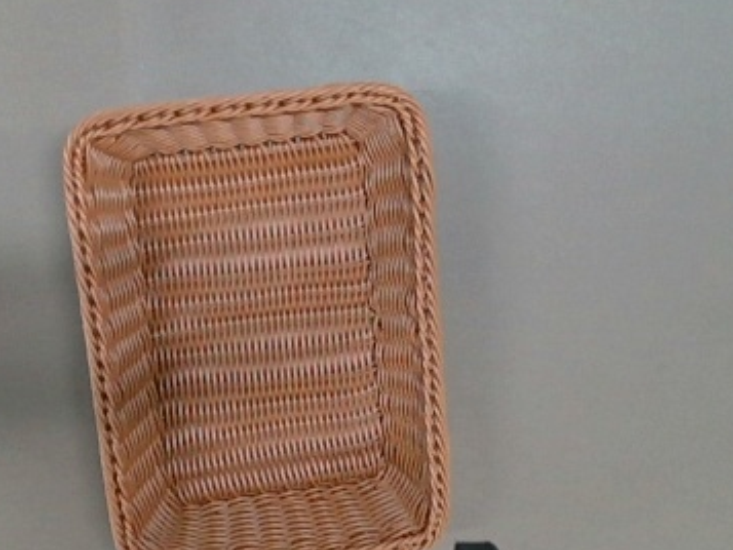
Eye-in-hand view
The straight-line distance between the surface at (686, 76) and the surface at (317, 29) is 276 millimeters.
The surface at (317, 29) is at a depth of 574 millimeters.
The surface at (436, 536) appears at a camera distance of 587 millimeters.
